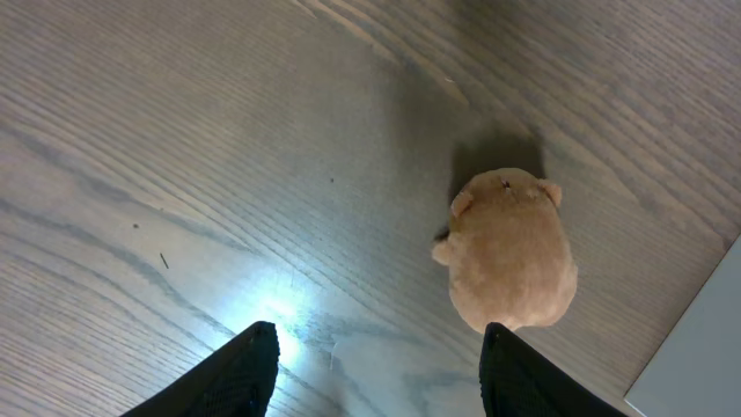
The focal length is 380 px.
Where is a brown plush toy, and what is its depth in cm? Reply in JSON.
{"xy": [503, 250], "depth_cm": 22.0}
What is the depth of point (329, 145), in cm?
29.4
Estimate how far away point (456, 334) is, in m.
0.304
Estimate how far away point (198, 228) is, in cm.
29.3
